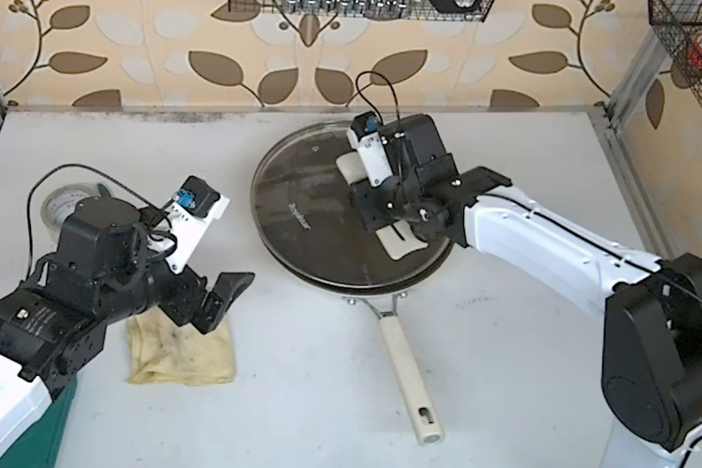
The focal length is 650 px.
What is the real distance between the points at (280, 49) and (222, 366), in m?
0.560
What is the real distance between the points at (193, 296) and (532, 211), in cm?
33.4
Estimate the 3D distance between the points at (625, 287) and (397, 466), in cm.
44.3
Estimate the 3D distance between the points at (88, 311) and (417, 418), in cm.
41.1
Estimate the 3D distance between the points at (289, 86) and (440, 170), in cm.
55.5
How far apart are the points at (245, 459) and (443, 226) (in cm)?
41.0
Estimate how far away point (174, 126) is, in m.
1.212
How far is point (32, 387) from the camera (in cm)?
48.8
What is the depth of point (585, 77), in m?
1.209
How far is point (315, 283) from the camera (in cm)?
89.6
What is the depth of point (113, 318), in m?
0.593
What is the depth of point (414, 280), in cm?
89.8
